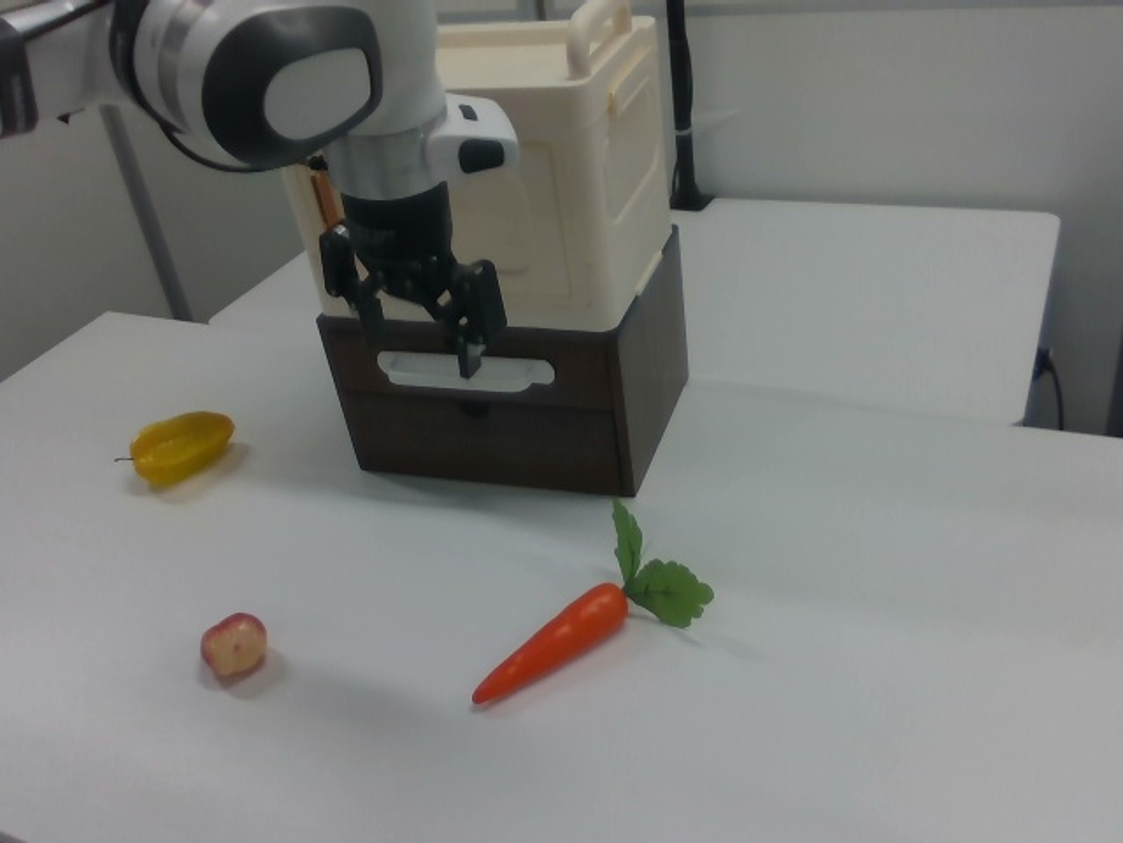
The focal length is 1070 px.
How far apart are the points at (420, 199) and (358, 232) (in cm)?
5.2
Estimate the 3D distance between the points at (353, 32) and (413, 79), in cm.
6.5
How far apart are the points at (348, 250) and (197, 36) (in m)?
0.246
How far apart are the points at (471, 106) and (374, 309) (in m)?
0.195
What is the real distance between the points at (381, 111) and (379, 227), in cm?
8.9
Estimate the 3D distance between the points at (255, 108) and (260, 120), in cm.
0.8
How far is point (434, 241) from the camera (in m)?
0.752
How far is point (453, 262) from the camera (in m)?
0.778
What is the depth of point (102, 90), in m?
0.645
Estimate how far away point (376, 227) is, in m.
0.733
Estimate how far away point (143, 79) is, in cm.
62.1
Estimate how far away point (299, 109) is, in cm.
60.0
